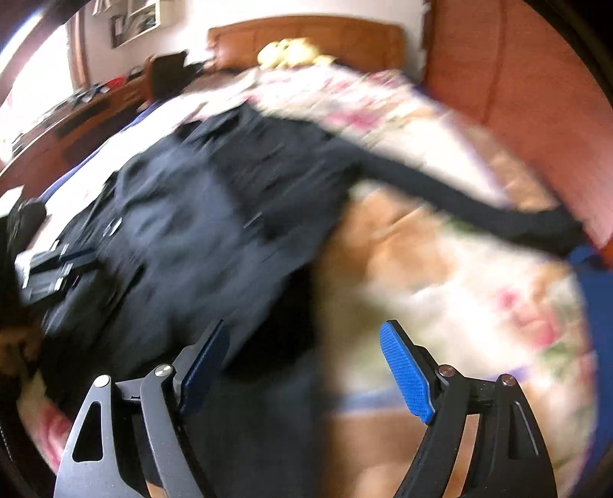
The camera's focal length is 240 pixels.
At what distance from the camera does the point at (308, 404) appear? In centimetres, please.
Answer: The depth is 15.7 cm.
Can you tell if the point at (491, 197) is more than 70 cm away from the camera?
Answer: no
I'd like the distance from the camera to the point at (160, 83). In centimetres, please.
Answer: The point at (160, 83) sits about 90.1 cm away.
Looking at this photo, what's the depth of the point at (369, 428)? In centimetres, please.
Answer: 14.2 cm from the camera.
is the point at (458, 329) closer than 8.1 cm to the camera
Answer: no
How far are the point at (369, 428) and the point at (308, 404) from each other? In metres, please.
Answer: Around 0.050 m.
